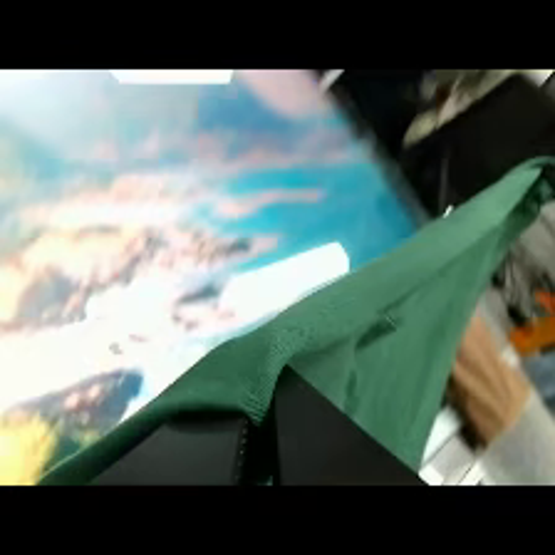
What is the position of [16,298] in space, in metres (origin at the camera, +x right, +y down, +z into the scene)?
(-0.249, 0.012, 0.610)

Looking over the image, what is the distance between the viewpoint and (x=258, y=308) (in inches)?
32.02

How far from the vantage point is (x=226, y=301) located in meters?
0.78

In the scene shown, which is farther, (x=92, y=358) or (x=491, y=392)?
(x=491, y=392)

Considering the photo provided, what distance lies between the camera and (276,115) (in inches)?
42.07

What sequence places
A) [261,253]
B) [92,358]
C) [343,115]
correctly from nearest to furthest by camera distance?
[92,358] < [261,253] < [343,115]

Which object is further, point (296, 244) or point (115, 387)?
point (296, 244)

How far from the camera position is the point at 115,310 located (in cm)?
67.6

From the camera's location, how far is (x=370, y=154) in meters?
1.24

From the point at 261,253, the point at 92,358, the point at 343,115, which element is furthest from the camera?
the point at 343,115

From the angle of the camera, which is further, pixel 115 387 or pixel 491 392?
pixel 491 392

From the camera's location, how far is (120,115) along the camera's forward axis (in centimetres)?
82.1

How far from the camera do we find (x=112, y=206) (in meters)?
0.74

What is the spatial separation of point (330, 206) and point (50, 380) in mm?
613

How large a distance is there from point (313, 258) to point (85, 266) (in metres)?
0.39

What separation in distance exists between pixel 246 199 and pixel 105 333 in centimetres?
34.9

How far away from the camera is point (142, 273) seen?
722mm

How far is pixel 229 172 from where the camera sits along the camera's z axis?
35.99 inches

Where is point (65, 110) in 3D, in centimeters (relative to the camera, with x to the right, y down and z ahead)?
(-24.8, -22.7, 76.4)

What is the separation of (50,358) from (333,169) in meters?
0.68

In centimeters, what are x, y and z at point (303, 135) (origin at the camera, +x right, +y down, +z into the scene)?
(8.3, -28.1, 109.9)

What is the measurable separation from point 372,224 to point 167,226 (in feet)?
1.55

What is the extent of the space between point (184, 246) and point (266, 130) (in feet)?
1.14
